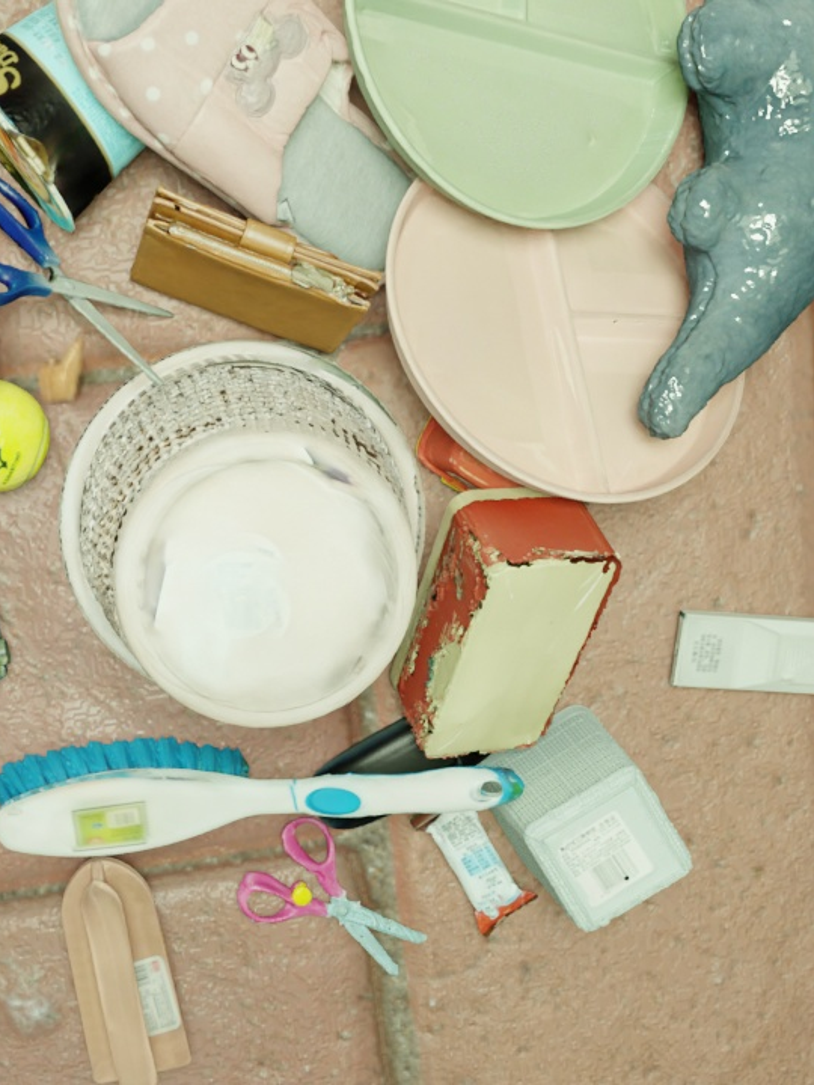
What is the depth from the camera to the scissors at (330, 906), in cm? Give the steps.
Edge pixels: (283, 827), (423, 943)
Real size across the view ≈ 11.8 cm
Size in pixels = √((423 - 283)² + (943 - 827)²) = 182 px
Focal length ≈ 1380 px
Distance = focal length × real size / size in pixels = 1380 × 11.8 / 182 = 89.5 cm
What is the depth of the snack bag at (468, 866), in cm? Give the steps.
Edge pixels: (414, 818), (493, 928)
Real size across the view ≈ 8.7 cm
Size in pixels = √((493 - 414)² + (928 - 818)²) = 135 px
Distance = focal length × real size / size in pixels = 1380 × 8.7 / 135 = 88.9 cm
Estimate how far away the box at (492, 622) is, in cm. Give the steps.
Edge pixels: (552, 496), (445, 757)
Real size across the view ≈ 16.3 cm
Size in pixels = √((552 - 445)² + (757 - 496)²) = 282 px
Distance = focal length × real size / size in pixels = 1380 × 16.3 / 282 = 79.8 cm
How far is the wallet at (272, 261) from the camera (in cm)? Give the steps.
Edge pixels: (142, 229), (366, 314)
Real size across the view ≈ 13.5 cm
Size in pixels = √((366 - 142)² + (314 - 229)²) = 240 px
Distance = focal length × real size / size in pixels = 1380 × 13.5 / 240 = 77.6 cm
